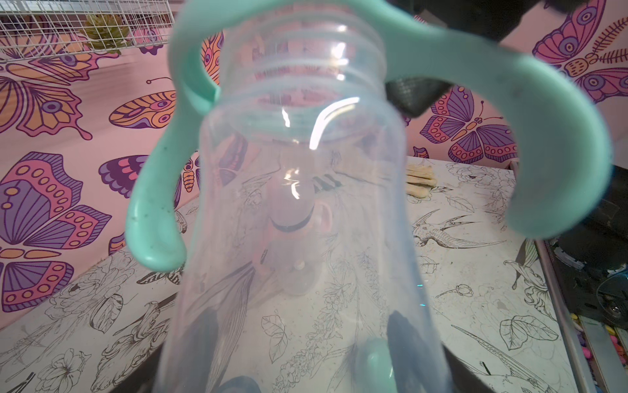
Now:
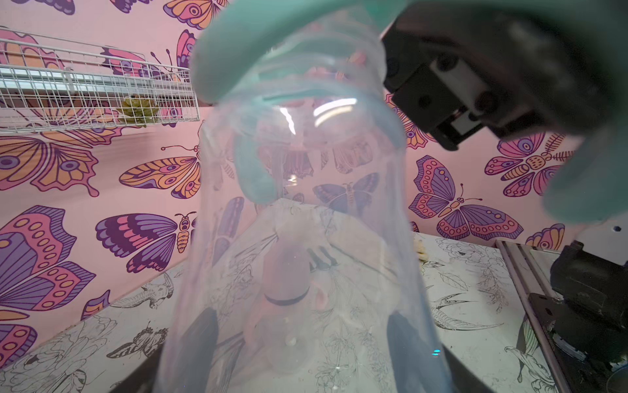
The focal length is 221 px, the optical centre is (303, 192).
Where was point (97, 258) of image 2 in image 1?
[108, 200]
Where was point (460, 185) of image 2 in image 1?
[480, 103]
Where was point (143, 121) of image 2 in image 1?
[114, 45]
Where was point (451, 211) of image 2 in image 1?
[466, 134]
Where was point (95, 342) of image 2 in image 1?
[124, 272]
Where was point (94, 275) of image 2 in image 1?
[110, 216]
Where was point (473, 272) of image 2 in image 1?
[481, 195]
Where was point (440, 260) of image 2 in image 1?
[448, 184]
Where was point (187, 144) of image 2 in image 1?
hidden
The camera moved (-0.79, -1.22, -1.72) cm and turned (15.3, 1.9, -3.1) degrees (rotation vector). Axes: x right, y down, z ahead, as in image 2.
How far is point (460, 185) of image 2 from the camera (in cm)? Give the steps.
In image 1: (480, 103)
Lens distortion: small
Corrected for the turn = (480, 103) rotated by (-15.3, -1.9, 3.1) degrees = (461, 176)
Disparity in y = 176 - 185 = -9 px, too small to triangulate
Estimated depth ≈ 60.5 cm
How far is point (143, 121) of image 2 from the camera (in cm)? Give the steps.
In image 1: (114, 45)
Lens distortion: small, but non-square pixels can throw off triangulation
Estimated depth ≈ 39.9 cm
